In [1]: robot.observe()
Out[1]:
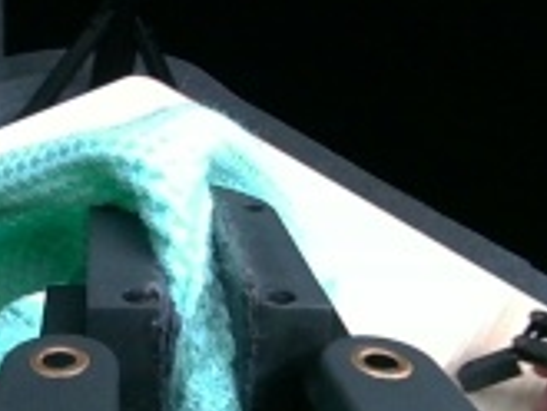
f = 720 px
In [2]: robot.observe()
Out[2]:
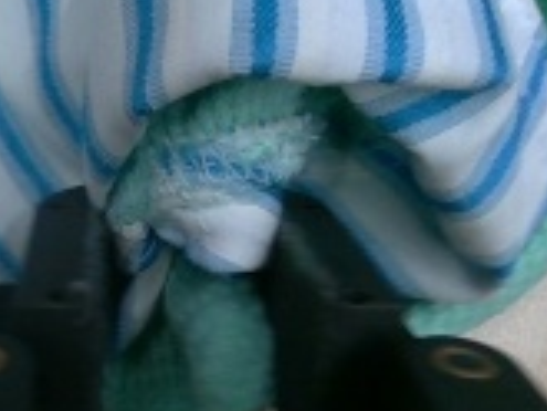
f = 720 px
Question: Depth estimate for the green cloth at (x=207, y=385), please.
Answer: 8.6 cm.

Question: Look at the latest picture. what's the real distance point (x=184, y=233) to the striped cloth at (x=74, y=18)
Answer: 3.0 cm.

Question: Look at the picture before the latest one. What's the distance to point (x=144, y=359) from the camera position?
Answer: 7.7 cm.

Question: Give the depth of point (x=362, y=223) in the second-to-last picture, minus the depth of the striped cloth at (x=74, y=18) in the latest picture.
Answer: 57.9 cm.

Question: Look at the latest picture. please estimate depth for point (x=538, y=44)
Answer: 8.4 cm.

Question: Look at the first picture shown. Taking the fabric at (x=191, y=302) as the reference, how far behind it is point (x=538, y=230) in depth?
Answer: 111.3 cm.

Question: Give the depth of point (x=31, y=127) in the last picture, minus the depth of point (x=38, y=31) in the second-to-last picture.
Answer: -162.5 cm.

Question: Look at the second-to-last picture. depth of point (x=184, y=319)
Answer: 8.5 cm.

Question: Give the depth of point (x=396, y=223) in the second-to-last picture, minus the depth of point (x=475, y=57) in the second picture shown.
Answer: 60.5 cm.

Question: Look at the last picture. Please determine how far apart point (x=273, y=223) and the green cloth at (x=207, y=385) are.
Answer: 2.1 cm.

